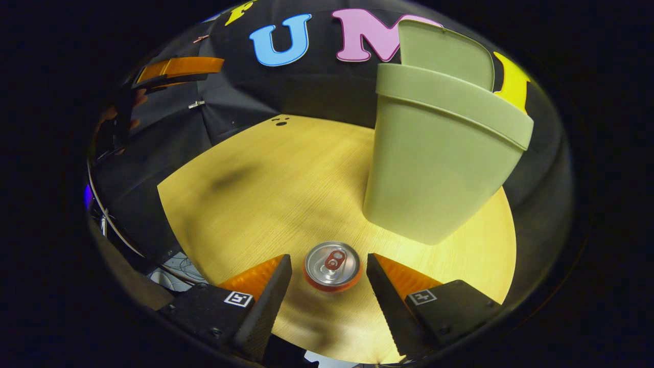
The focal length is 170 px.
* **more remote of the spot at (189, 155) and the green garbage bin @ (434, 154):** spot at (189, 155)
* **line length the green garbage bin @ (434, 154) to the wooden desktop @ (265, 194) (mm):** 329
* **farthest of the spot at (466, 158) and the spot at (217, 233):** spot at (217, 233)
